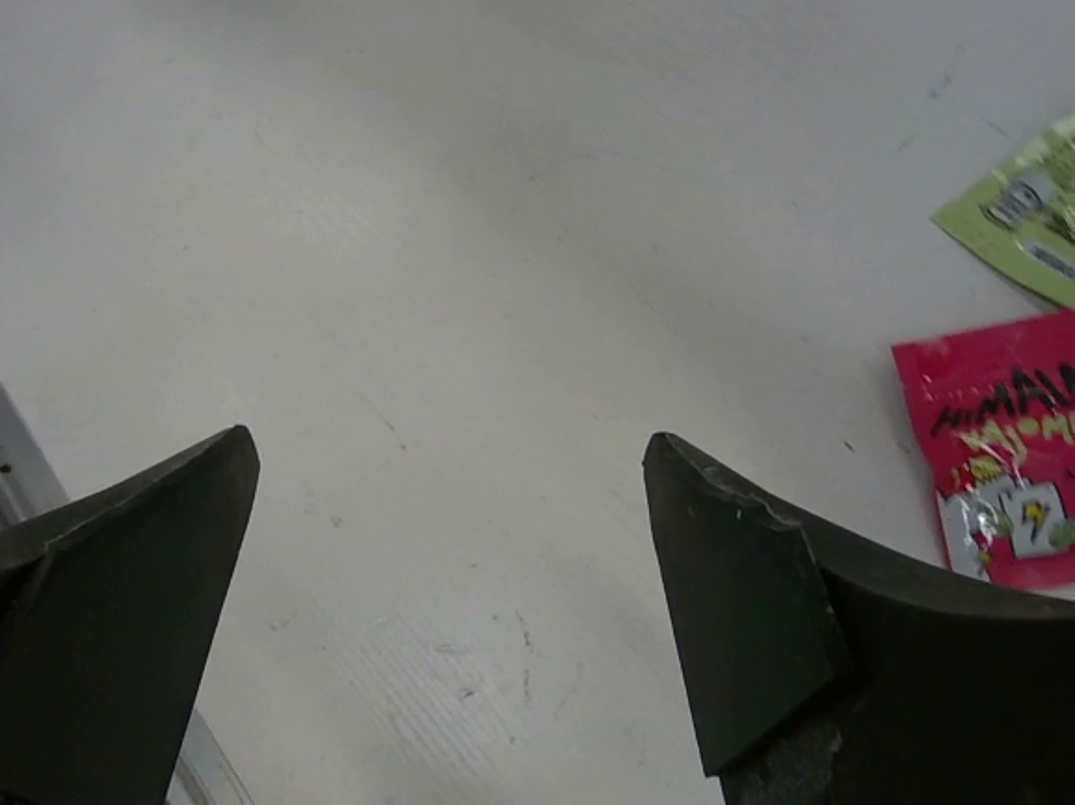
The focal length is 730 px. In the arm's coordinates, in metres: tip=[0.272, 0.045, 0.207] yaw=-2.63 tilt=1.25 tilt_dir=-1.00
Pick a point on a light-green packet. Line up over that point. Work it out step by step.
Light-green packet: pixel (1014, 218)
Going straight down, the gripper lands at: (549, 553)
Gap right in the picture ≈ 0.215 m
Gap up in the picture ≈ 0.141 m
Picture right, in the arm's axes = (cos(yaw), sin(yaw)) = (cos(-2.63), sin(-2.63)) = (-0.872, -0.490)
Picture up, in the arm's axes = (-sin(yaw), cos(yaw)) = (0.490, -0.872)
Move = gap right * picture right + gap up * picture up = 0.215 * (-0.872, -0.490) + 0.141 * (0.490, -0.872) = (-0.118, -0.228) m
New position = tip + move = (0.272, 0.045) + (-0.118, -0.228) = (0.154, -0.183) m
Distance to move = sqrt((-0.118)^2 + (-0.228)^2) = 0.257 m
Lined up before the move (within 0.02 m)? 0.257 >= 0.02, so no
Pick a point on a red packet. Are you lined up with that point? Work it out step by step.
Red packet: pixel (990, 391)
Going straight down, the gripper lands at: (549, 553)
Gap right in the picture ≈ 0.180 m
Gap up in the picture ≈ 0.056 m
Picture right, in the arm's axes = (cos(yaw), sin(yaw)) = (cos(-2.63), sin(-2.63)) = (-0.872, -0.490)
Picture up, in the arm's axes = (-sin(yaw), cos(yaw)) = (0.490, -0.872)
Move = gap right * picture right + gap up * picture up = 0.180 * (-0.872, -0.490) + 0.056 * (0.490, -0.872) = (-0.130, -0.137) m
New position = tip + move = (0.272, 0.045) + (-0.130, -0.137) = (0.142, -0.092) m
Distance to move = sqrt((-0.130)^2 + (-0.137)^2) = 0.189 m
Lined up (within 0.02 m)? 0.189 >= 0.02, so no
